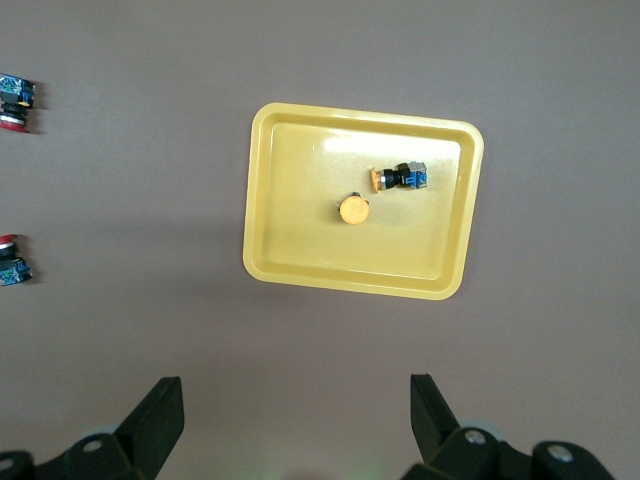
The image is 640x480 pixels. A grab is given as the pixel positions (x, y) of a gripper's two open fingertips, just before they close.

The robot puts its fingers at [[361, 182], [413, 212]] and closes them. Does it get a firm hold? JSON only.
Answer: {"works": false, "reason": "slips"}

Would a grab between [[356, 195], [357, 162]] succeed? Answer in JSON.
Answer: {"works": false, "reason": "misses"}

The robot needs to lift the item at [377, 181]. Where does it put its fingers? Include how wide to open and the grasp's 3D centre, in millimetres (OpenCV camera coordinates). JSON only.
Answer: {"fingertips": [[396, 156], [398, 193]], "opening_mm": 54, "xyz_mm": [111, -98, 572]}

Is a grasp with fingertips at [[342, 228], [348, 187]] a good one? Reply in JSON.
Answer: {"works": true}

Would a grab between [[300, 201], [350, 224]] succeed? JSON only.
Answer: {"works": false, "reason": "finger_hits_object"}

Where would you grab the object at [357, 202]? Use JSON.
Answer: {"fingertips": [[334, 216], [373, 201]]}

